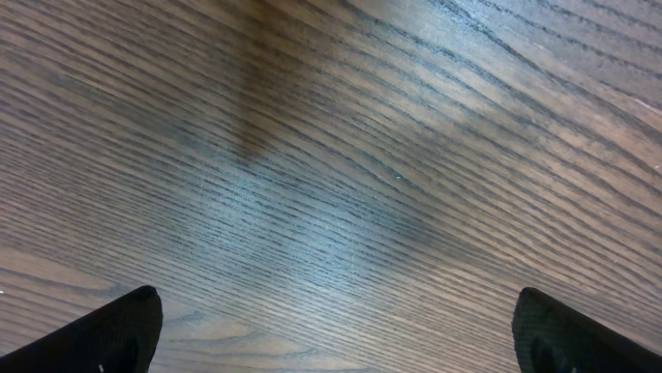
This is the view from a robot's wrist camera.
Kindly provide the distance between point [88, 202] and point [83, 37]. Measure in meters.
around 0.065 m
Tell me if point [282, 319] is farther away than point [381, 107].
yes
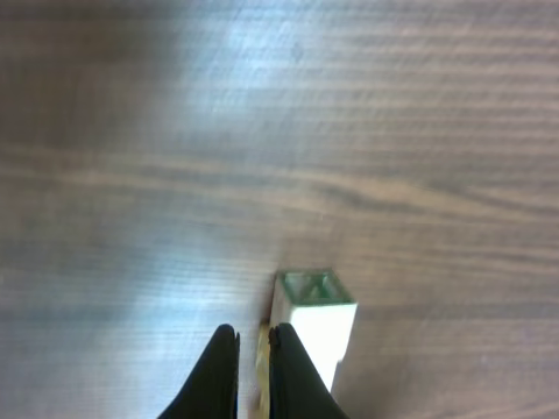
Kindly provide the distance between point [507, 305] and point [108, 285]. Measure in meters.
around 0.233 m
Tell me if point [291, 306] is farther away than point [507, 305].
no
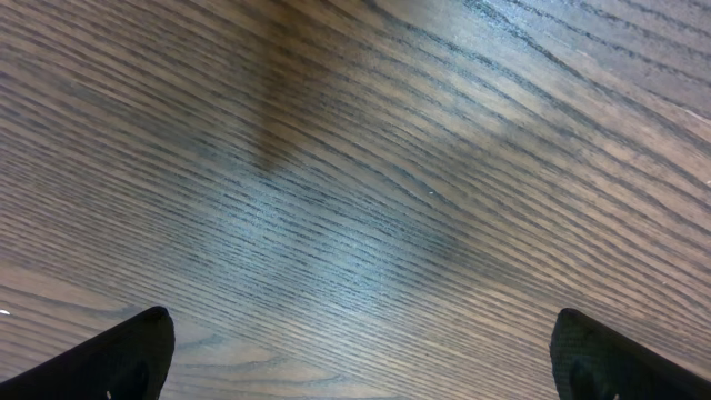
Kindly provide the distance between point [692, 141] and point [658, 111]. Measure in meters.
around 0.017 m
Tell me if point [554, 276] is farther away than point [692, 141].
yes
